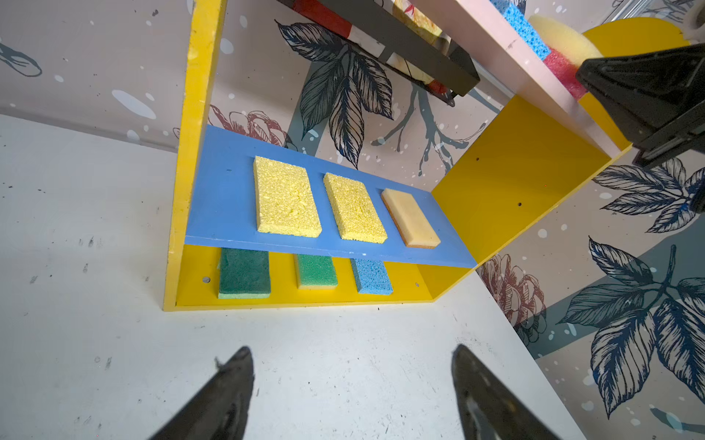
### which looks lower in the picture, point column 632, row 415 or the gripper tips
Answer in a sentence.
Point column 632, row 415 is lower in the picture.

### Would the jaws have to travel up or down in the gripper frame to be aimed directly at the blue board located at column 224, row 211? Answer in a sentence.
In the end effector's frame, the vertical direction toward the blue board located at column 224, row 211 is down.

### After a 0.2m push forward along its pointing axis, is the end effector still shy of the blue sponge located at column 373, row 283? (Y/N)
Y

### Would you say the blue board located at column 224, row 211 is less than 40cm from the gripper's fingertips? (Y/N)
Y

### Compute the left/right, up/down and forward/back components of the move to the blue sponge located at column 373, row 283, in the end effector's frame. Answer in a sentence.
The TCP reaches the blue sponge located at column 373, row 283 after a tool-frame translation of 4.4cm to the right, 24.4cm down and 31.5cm forward.

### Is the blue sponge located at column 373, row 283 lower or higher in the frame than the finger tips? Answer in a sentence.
The blue sponge located at column 373, row 283 is higher in the frame.

